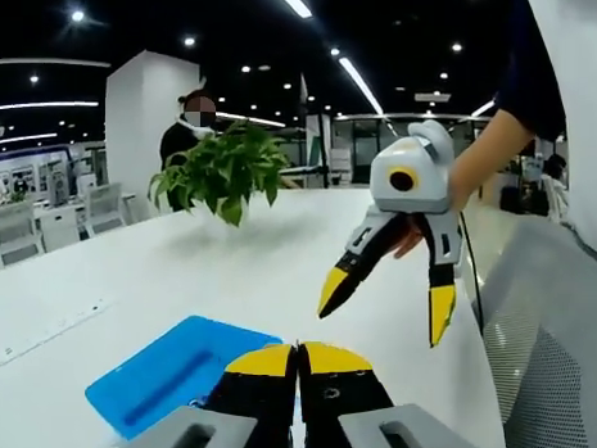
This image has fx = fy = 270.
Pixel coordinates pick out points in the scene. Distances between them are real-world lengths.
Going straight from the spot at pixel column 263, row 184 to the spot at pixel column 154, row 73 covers one hundred twenty-three inches.
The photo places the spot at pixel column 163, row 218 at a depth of forty-four inches.
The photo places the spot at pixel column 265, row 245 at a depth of twenty-eight inches.
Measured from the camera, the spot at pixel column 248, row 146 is twenty-seven inches away.
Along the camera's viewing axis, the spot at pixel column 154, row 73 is one hundred five inches out.
